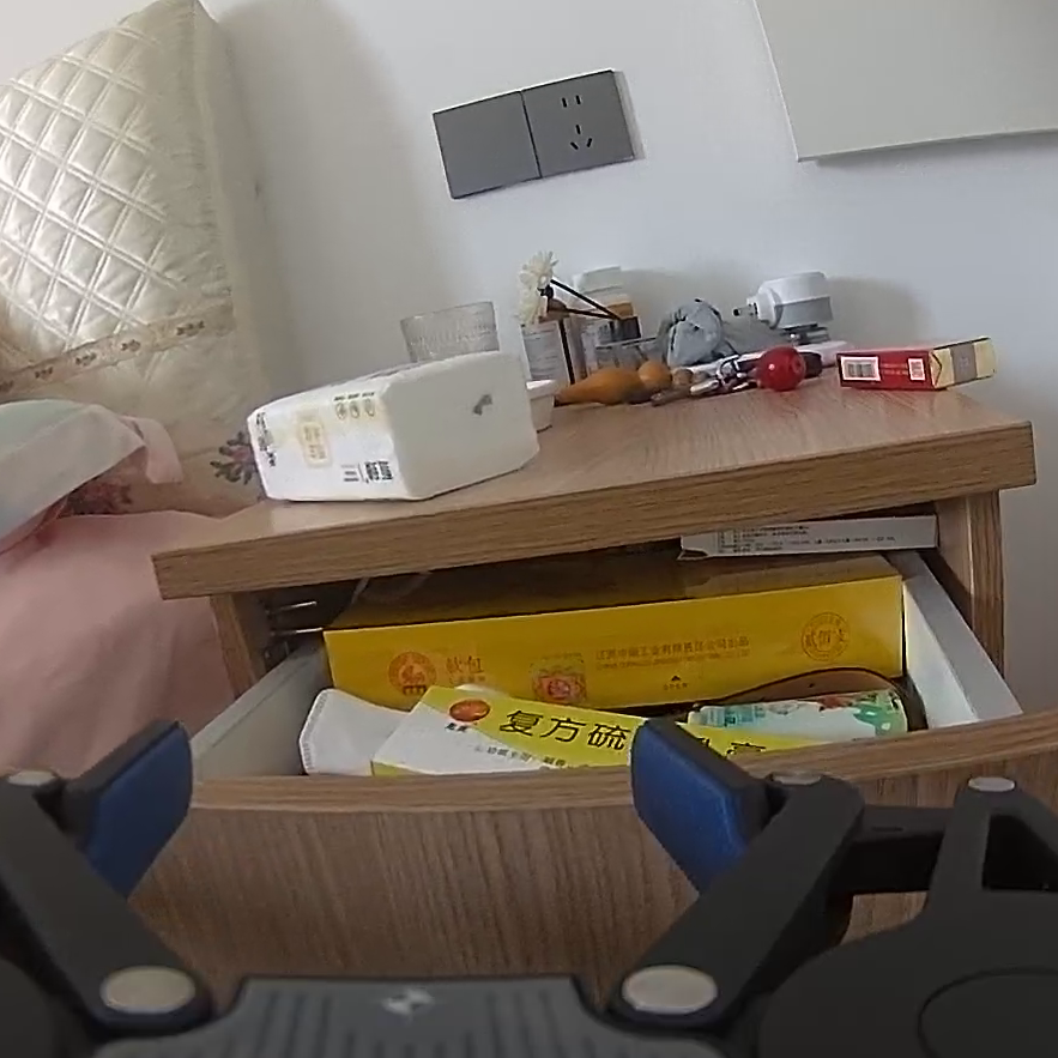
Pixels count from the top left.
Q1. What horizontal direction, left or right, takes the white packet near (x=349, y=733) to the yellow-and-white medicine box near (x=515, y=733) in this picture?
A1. Right.

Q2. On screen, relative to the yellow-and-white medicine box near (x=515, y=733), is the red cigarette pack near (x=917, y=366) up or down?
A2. Up.

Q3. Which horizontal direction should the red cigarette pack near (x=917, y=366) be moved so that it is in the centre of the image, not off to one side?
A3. Left.

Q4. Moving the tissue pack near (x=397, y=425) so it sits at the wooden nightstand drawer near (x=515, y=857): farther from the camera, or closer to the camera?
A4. Closer.

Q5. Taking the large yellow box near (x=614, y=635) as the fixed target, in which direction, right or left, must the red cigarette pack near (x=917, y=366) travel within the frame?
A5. Left.

